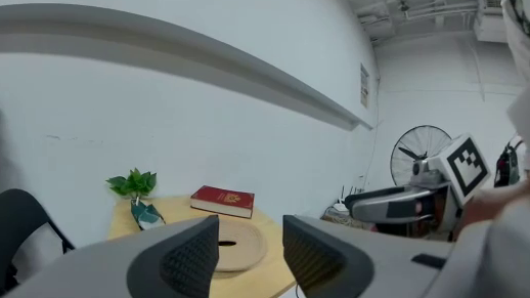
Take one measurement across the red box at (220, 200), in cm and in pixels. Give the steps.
Physical span: about 28.0 cm
Edges: (191, 196), (253, 206)
Span in the image = sqrt((253 - 191)^2 + (206 - 196)^2) = 63 px
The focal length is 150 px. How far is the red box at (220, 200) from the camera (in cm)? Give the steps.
Distance from the camera = focal length * physical span / span in the image = 150 * 28.0 / 63 = 66.7 cm
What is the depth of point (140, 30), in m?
0.498
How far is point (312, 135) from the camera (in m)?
1.380
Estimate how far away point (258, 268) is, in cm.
35.7
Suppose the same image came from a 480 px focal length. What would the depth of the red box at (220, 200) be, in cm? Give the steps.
Distance from the camera = focal length * physical span / span in the image = 480 * 28.0 / 63 = 213.3 cm
